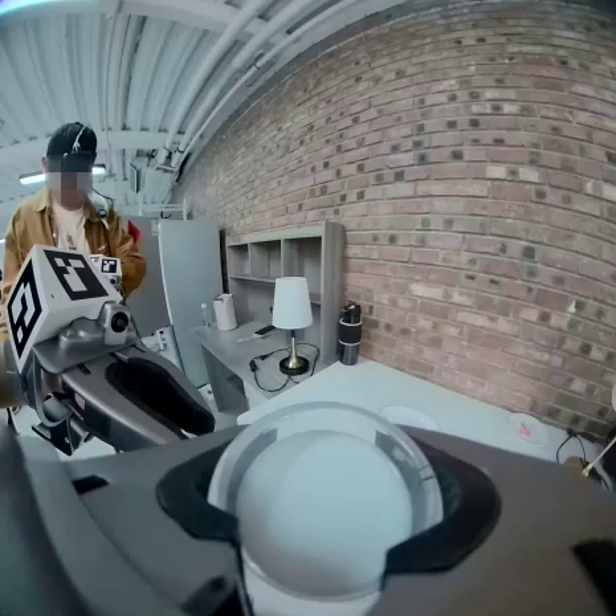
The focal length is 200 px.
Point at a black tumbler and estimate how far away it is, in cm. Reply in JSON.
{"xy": [351, 313], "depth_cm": 77.7}
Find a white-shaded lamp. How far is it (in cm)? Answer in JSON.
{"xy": [293, 310], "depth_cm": 71.6}
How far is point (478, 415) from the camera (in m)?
0.539
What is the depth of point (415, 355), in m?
0.750
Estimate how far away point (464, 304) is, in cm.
58.3
